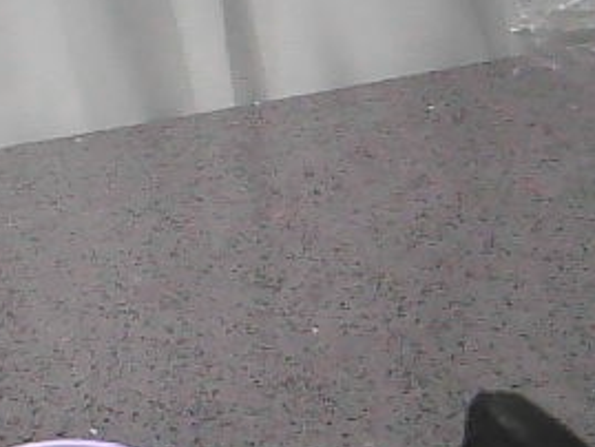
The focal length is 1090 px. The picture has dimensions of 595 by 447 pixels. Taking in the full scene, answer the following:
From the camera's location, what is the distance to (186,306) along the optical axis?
576 mm

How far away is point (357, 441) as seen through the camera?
48.3 cm

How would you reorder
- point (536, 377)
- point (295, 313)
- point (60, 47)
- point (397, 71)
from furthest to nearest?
point (397, 71) > point (60, 47) > point (295, 313) > point (536, 377)

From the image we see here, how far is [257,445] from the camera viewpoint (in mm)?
484

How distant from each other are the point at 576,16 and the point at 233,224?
31.1cm

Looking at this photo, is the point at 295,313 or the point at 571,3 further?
the point at 571,3

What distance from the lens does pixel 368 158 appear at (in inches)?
27.20

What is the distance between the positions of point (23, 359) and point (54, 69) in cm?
26.3

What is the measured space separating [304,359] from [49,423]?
124mm

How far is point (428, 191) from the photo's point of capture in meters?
0.65

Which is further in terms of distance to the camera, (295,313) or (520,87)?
(520,87)

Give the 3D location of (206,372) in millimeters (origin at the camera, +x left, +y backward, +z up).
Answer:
(44, -529, -72)

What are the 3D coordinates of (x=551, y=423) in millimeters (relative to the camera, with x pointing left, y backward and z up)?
(-25, -113, -20)

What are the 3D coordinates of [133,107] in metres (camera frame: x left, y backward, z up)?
(0.115, -0.764, 0.082)

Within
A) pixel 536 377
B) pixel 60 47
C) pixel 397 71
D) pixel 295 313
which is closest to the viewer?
pixel 536 377

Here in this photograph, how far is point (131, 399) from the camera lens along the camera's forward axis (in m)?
0.52

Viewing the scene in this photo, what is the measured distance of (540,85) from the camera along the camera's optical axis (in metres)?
0.75

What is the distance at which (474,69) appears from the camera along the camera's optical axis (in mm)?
779

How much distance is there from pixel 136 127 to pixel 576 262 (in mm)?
321

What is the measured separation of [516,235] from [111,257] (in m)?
0.22

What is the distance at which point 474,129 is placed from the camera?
707mm

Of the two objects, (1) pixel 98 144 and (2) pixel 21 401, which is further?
(1) pixel 98 144

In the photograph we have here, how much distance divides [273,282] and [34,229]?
0.539 ft
